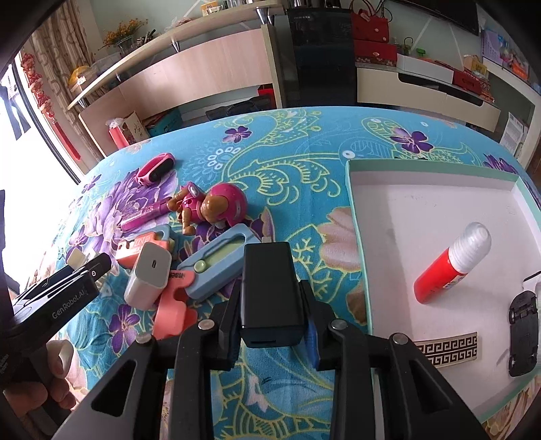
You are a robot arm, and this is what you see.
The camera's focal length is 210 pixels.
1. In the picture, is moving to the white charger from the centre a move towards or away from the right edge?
away from
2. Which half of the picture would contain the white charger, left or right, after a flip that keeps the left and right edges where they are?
left
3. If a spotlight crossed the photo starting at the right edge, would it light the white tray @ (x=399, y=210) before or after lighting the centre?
before
